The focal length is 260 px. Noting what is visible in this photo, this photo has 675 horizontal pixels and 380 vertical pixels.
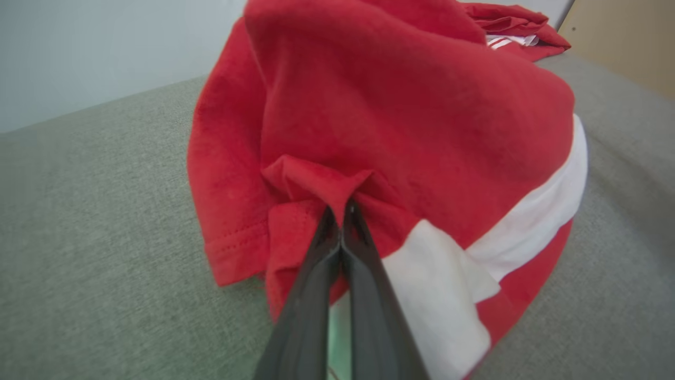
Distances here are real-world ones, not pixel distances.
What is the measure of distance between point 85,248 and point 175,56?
34.2 cm

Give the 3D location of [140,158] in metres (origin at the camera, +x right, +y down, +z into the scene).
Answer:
(-0.135, -0.017, 0.177)

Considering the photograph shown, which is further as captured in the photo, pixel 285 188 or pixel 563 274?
pixel 563 274

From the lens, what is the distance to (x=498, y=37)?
1.029ft

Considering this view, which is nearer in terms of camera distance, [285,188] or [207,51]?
[285,188]

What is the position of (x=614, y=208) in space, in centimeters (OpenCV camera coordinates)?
(20.9, 1.9, 17.9)

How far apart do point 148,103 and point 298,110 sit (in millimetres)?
220

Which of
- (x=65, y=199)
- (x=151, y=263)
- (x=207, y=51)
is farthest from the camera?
(x=207, y=51)

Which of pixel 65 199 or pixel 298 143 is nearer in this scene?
pixel 298 143

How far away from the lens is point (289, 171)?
0.097 meters

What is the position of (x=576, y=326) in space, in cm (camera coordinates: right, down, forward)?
(12.5, 7.4, 12.4)

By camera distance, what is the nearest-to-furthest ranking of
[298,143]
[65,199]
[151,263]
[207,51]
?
[298,143]
[151,263]
[65,199]
[207,51]

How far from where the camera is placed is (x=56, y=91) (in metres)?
0.310

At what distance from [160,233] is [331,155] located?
0.105 m

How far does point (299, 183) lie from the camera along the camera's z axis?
0.096 metres

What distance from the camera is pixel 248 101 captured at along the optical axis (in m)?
0.102

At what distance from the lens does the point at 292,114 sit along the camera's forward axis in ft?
0.313

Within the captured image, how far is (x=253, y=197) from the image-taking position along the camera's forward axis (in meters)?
0.101

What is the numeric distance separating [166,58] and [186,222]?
1.120 feet

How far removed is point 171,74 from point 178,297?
1.260 feet

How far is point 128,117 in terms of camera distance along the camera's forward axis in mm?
219

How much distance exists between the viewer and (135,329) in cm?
10.6

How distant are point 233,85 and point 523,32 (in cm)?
39.9
